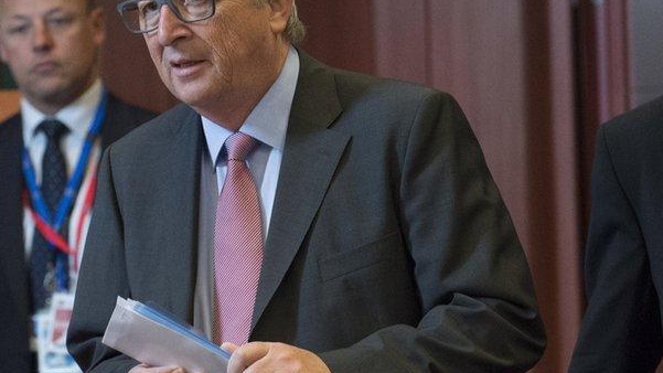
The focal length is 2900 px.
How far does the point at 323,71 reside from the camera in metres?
5.01

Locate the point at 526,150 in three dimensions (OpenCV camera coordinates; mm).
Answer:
(568, -104, 8435)

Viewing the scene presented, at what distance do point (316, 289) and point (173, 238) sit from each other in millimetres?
339

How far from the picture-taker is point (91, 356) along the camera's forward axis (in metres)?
5.04

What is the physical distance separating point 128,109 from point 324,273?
3.31 meters

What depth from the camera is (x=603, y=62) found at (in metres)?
8.18

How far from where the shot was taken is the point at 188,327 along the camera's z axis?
13.8ft

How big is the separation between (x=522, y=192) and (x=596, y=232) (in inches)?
131

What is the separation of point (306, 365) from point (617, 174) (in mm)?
1093

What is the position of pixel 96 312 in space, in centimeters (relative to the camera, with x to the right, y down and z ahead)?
(-40, 21, 493)

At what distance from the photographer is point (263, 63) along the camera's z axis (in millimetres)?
4825

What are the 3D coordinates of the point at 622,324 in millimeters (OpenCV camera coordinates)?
(506, 241, 5042)

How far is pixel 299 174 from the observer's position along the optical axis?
467 cm

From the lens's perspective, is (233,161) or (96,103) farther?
(96,103)

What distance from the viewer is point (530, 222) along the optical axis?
8422mm

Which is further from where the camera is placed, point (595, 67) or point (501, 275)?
point (595, 67)

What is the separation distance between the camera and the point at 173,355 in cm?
429

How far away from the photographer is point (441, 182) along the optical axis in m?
4.58

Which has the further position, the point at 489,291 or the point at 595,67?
the point at 595,67

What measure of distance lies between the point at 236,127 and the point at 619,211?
70cm

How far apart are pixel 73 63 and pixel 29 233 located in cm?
61
